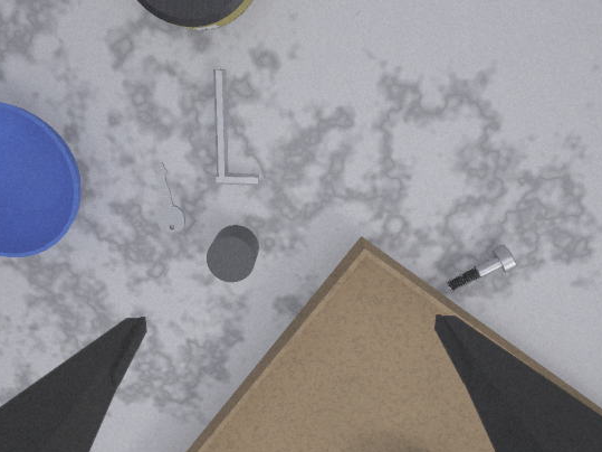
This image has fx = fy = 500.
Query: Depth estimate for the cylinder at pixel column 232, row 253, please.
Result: 34.9 centimeters
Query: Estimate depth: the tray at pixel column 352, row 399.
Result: 41.0 centimeters
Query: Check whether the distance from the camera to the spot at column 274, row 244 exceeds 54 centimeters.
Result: No
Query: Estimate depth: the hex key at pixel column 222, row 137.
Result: 34.6 centimeters
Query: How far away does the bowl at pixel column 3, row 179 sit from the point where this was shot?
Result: 36.2 centimeters
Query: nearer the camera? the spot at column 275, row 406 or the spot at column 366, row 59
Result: The spot at column 366, row 59
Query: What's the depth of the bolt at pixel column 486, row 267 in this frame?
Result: 36.2 centimeters
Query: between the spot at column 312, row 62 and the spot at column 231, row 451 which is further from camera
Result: The spot at column 231, row 451
